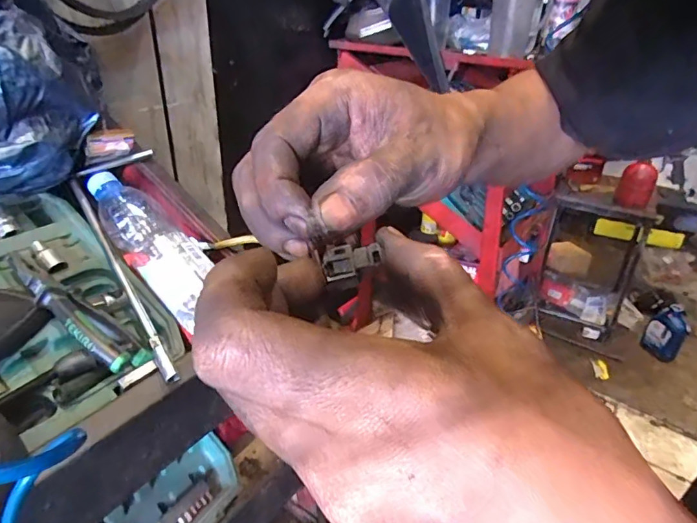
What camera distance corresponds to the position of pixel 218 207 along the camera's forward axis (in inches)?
38.87

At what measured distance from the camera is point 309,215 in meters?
0.16

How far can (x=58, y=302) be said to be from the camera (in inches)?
16.94

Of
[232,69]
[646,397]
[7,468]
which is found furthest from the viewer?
[646,397]

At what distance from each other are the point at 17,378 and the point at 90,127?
10.89 inches

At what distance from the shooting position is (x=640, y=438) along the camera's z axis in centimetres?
137.5

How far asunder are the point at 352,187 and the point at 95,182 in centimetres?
49.0

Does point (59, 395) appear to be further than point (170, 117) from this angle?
No

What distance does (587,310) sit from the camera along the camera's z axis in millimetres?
1816

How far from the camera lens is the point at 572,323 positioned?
1.75 m

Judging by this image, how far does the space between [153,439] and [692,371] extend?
74.78 inches

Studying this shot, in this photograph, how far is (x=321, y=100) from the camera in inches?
7.23

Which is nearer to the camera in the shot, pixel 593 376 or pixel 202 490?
pixel 202 490

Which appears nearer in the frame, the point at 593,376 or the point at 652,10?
the point at 652,10

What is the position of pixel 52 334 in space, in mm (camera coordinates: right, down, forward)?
(-276, 68, 442)

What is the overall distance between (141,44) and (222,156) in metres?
0.27

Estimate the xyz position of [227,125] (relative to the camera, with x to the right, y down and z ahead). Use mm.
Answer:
(-255, -286, 996)

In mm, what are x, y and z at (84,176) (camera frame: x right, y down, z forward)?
(-324, -105, 581)

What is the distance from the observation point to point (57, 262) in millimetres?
483

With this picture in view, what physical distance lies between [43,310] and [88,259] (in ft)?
0.28

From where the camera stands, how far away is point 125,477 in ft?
1.37

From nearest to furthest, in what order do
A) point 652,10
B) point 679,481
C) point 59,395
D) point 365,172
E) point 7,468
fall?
point 365,172
point 7,468
point 652,10
point 59,395
point 679,481

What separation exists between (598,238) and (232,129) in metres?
2.12
